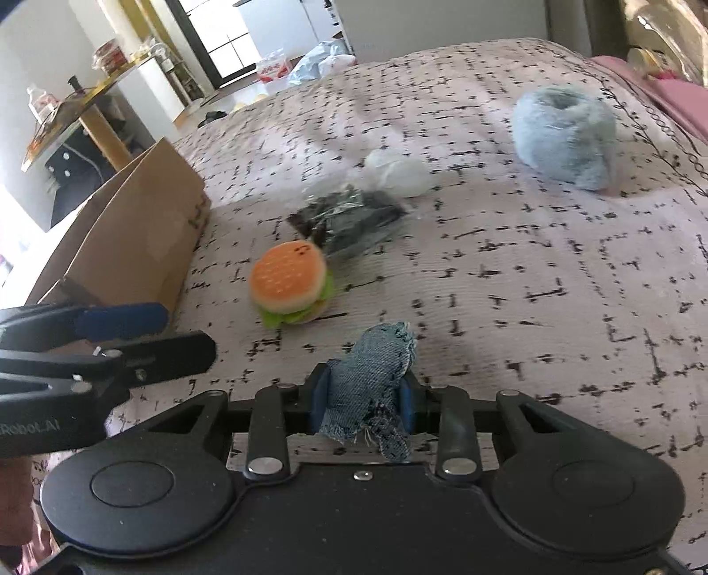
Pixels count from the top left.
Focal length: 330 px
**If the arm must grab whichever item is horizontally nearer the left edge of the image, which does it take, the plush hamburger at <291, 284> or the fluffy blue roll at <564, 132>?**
The plush hamburger

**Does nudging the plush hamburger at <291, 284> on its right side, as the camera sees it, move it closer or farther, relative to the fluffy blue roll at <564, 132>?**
Farther

